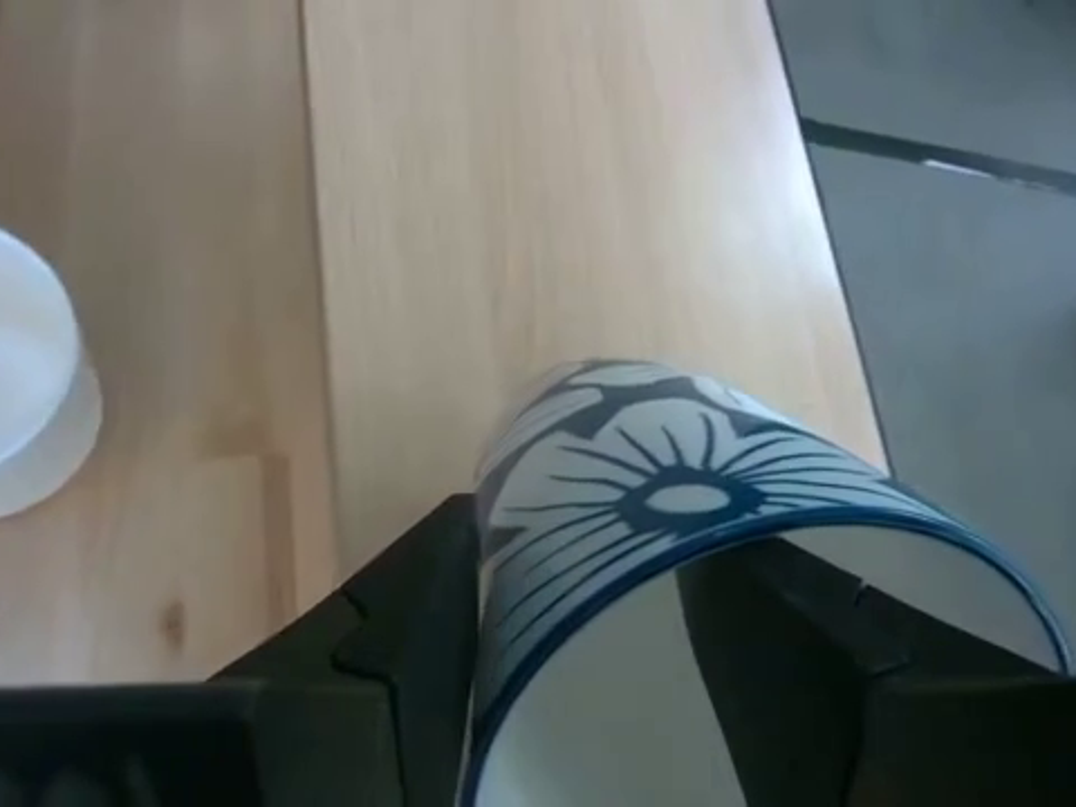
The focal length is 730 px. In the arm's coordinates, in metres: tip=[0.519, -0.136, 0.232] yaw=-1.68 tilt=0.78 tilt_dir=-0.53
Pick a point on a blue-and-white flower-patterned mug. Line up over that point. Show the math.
Blue-and-white flower-patterned mug: pixel (646, 471)
Where the gripper would land: (595, 520)
Offset right in the image ~ -0.001 m
Offset up in the image ~ 0.004 m
Image right, in the arm's axes = (cos(yaw), sin(yaw)) = (cos(-1.68), sin(-1.68)) = (-0.109, -0.994)
Image up, in the arm's axes = (-sin(yaw), cos(yaw)) = (0.994, -0.109)
Move = offset right * image right + offset up * image up = -0.001 * (-0.109, -0.994) + 0.004 * (0.994, -0.109) = (0.004, 0.001) m
Target = tip + move = (0.519, -0.136) + (0.004, 0.001) = (0.523, -0.135) m
Distance to move = sqrt(0.004**2 + 0.001**2) = 0.004 m
Lined up already (within 0.02 m)? 0.004 < 0.02, so yes
